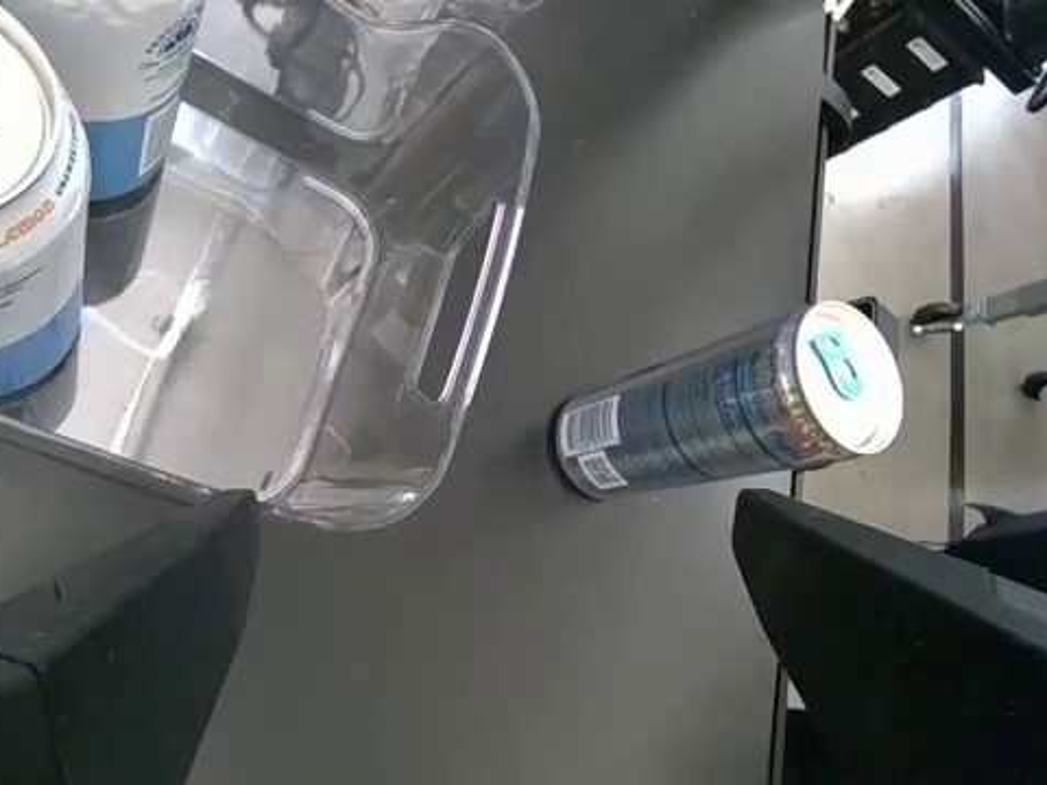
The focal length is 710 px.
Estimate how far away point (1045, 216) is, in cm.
271.5
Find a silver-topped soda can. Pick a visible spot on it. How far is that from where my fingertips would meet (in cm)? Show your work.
Where the fingertips would meet: pixel (510, 523), depth: about 11.0 cm
Silver-topped soda can: pixel (779, 402), depth: about 22.6 cm
Forward = object depth - fingertip depth = 22.6 - 11.0 = 11.6 cm
Right of the fingertips: about 9.7 cm
Down from the fingertips: about -1.8 cm
Straight-line distance = sqrt(forward^2 + right^2 + down^2) = sqrt(11.6^2 + 9.7^2 + (-1.8)^2) = 15.2 cm
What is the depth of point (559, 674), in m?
0.311
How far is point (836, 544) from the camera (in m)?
0.084
